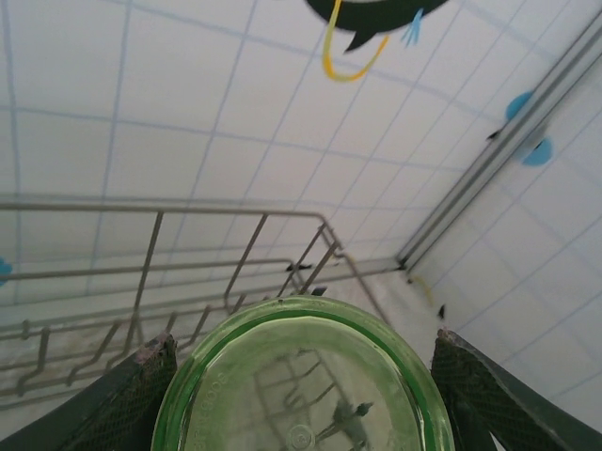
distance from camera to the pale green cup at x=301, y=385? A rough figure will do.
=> 0.09 meters.
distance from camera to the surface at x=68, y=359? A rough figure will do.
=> 0.32 meters.
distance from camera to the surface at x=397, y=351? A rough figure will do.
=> 0.09 meters.
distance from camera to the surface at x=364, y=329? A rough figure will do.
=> 0.09 meters.
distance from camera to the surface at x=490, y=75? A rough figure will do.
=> 0.44 meters.
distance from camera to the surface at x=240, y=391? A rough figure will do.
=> 0.08 meters.
